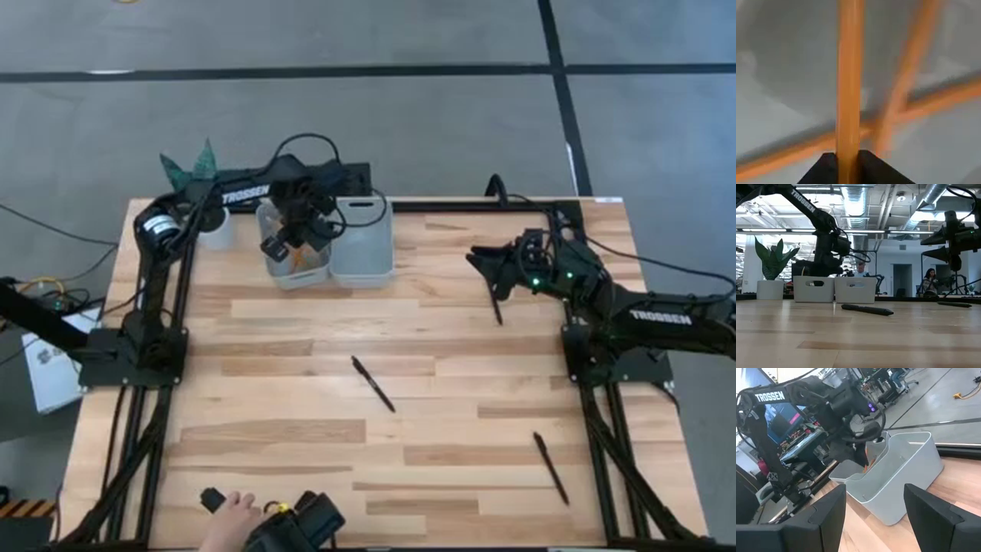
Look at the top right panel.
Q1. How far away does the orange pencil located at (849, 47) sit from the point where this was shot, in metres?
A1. approx. 0.094 metres

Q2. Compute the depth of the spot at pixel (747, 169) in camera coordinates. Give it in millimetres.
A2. approx. 143 millimetres

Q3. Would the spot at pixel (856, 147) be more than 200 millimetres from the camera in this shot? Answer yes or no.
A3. no

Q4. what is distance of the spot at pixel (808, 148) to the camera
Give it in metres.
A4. approx. 0.144 metres

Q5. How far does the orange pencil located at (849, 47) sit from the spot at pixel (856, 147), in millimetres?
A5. approx. 31 millimetres

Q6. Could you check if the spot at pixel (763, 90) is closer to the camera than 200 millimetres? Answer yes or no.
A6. yes

